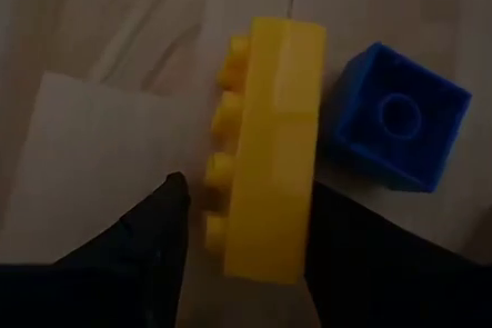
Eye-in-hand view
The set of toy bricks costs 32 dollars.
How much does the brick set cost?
The brick set costs 32 dollars.
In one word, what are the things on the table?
Blocks
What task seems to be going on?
The gripper seems to be picking up the long yellow brick.
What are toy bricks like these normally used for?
Building things in play
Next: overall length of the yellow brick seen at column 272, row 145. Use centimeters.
The actual length of the yellow brick seen at column 272, row 145 is close to 6.4 centimetres.
